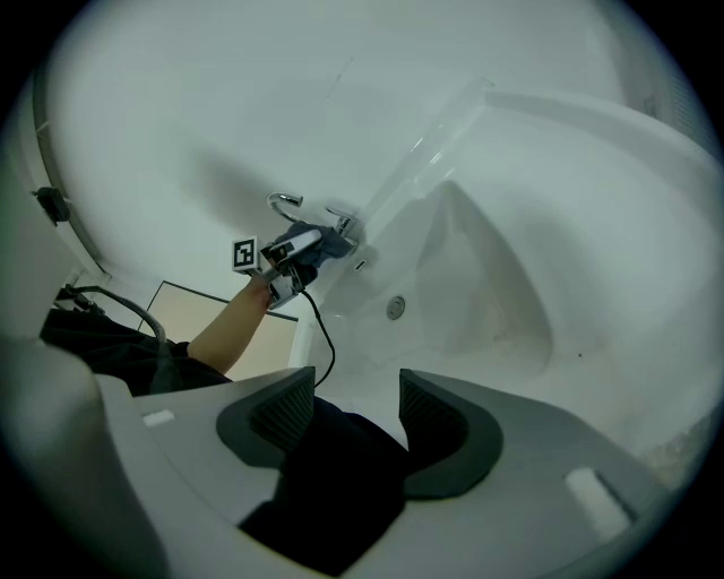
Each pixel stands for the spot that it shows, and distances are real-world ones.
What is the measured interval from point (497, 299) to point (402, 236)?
23.3cm

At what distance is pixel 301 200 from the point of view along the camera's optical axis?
11.59 inches

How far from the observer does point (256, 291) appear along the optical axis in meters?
0.325

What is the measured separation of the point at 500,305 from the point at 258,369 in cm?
112.5

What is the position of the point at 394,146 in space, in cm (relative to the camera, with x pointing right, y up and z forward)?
(8.3, 31.0, 31.1)

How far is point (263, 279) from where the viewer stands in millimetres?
319

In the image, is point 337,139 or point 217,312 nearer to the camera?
point 337,139

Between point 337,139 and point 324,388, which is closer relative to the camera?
point 337,139

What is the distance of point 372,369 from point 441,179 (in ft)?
1.598

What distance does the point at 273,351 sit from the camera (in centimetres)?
94.7

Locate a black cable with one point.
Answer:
(333,350)

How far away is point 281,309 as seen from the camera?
100.8 centimetres

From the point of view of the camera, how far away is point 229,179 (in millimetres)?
374

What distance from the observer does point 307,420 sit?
8.4cm

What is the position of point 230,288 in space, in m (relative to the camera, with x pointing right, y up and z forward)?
(-0.728, -0.016, 0.851)

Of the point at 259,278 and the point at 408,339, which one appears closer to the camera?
the point at 259,278

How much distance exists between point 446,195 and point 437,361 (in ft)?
1.055

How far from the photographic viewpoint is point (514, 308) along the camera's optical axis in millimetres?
195
